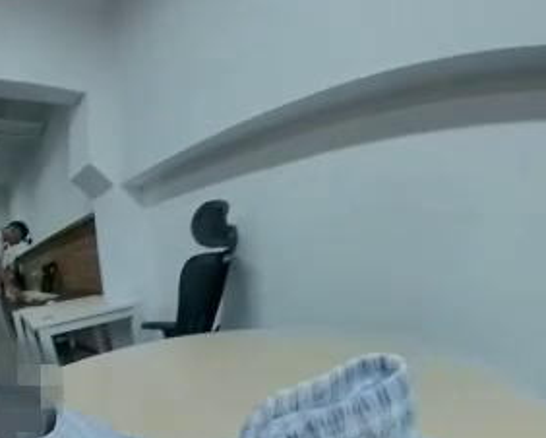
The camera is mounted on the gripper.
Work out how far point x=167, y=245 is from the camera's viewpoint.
Around 1.64 meters
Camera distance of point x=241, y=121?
Around 1.16 meters
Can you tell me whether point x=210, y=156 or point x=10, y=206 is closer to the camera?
Point x=210, y=156
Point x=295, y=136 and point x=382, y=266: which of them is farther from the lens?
Point x=295, y=136
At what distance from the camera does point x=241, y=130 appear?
Around 1.22 meters
